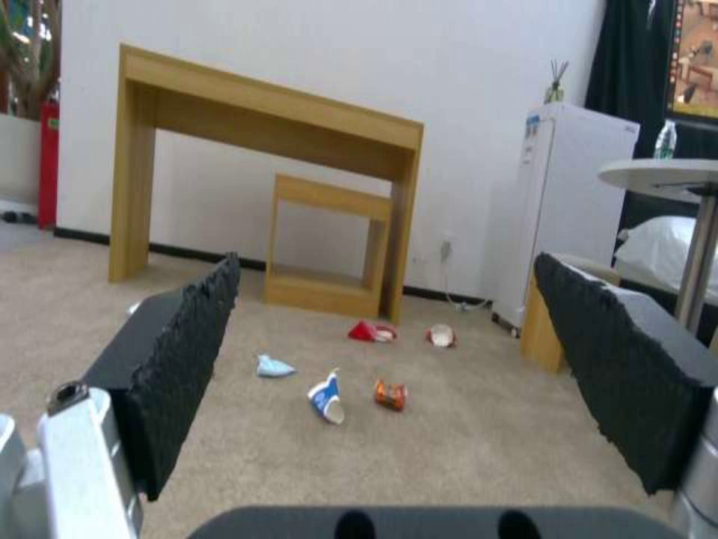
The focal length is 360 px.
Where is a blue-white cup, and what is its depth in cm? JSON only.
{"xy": [327, 397], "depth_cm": 97.8}
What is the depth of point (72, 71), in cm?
194.9
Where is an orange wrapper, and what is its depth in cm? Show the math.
Position in the image: (390, 393)
Edges: (374, 392), (405, 399)
Size in pixels = sqrt((405 - 374)**2 + (399 - 392)**2) = 32 px
Real size ~ 9.2 cm
Distance from the camera = focal length * real size / size in pixels = 360 * 9.2 / 32 = 103.5 cm
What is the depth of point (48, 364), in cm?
93.9
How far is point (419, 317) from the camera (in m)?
2.038
